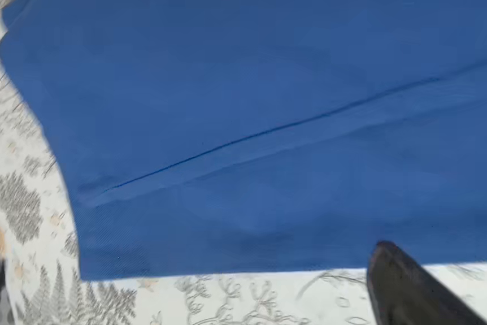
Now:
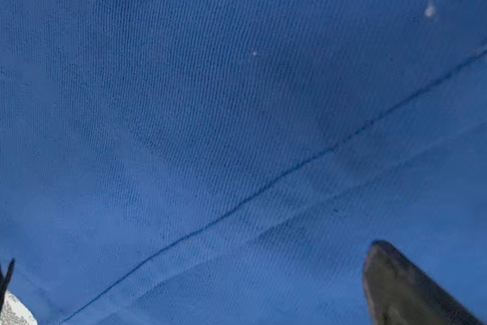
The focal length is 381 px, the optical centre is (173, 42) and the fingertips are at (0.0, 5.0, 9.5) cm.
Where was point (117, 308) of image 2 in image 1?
[178, 181]
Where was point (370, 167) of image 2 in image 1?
[457, 95]
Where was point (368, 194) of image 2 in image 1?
[445, 112]
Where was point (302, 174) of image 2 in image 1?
[408, 92]
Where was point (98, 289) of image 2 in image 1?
[164, 163]
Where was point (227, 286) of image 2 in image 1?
[303, 169]
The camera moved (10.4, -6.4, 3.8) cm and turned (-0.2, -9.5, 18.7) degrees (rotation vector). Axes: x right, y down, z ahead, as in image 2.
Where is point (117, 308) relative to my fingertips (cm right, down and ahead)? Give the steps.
Match in image 1: (178, 181)
Lens distortion: small
With the camera's turn undone = (178, 181) rotated by (0.2, 9.5, -18.7) degrees = (286, 164)
Parallax in x = 286 - 117 = 169 px
Pixels from centre = 286 - 173 = 113 px
Depth = (focal length · move right - pixels from centre · move ahead) / parallax = (381 · 10.4 - 113 · 3.8) / 169 = (3962.4 - 429.4) / 169 = 3533 / 169 = 20.9 cm
Right of the camera ≈ -3.1 cm
Down from the camera ≈ 13.7 cm
From the fingertips = (right, down, depth) - fingertips = (-3.1, 13.7, 20.9) - (0.0, 5.0, 9.5) = (-3.1, 8.7, 11.4) cm
Between the fingers? no
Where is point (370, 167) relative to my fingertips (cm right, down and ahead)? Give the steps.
Match in image 1: (457, 95)
Lens distortion: small
With the camera's turn undone = (457, 95) rotated by (0.2, 9.5, -18.7) degrees = (572, -18)
Parallax in x = 572 - 370 = 202 px
Pixels from centre = 572 - 173 = 399 px
Depth = (focal length · move right - pixels from centre · move ahead) / parallax = (381 · 10.4 - 399 · 3.8) / 202 = (3962.4 - 1516.2) / 202 = 2446.2 / 202 = 12.1 cm
Right of the camera ≈ 6.3 cm
Down from the camera ≈ 3.7 cm
From the fingertips = (right, down, depth) - fingertips = (6.3, 3.7, 12.1) - (0.0, 5.0, 9.5) = (6.3, -1.3, 2.6) cm
Between the fingers? no
